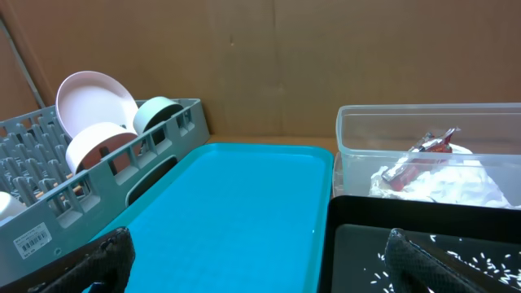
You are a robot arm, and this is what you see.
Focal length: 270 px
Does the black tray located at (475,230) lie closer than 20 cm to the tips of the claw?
no
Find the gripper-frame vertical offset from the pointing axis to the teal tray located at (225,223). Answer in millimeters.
down by 190
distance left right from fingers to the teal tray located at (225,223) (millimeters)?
left by 49
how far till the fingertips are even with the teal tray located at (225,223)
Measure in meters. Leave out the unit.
0.228
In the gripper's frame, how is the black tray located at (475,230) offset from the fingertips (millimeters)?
right by 253, down by 147, forward by 168
